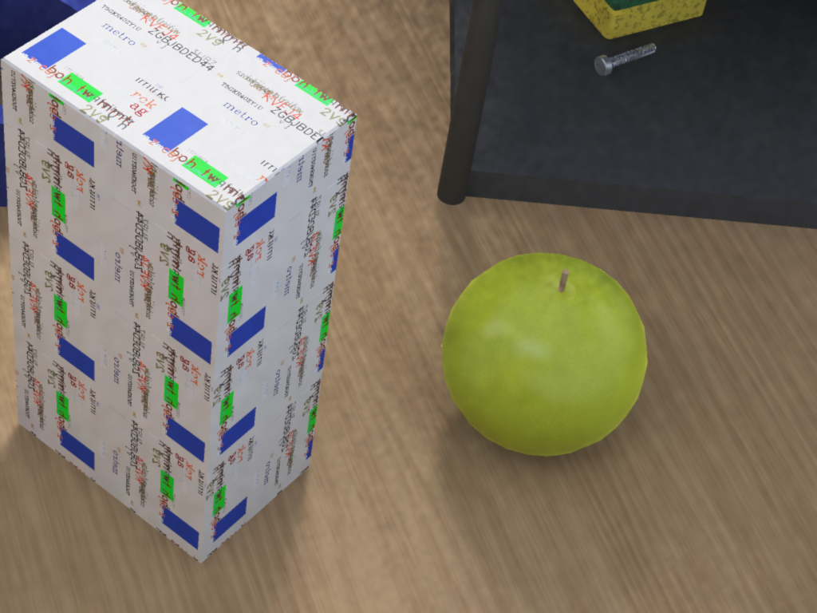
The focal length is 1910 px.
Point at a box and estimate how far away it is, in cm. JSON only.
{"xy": [171, 259], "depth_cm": 60.3}
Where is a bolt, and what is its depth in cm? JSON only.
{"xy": [611, 62], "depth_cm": 89.4}
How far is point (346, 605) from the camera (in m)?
0.701
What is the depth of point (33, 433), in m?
0.734
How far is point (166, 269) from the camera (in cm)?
60.8
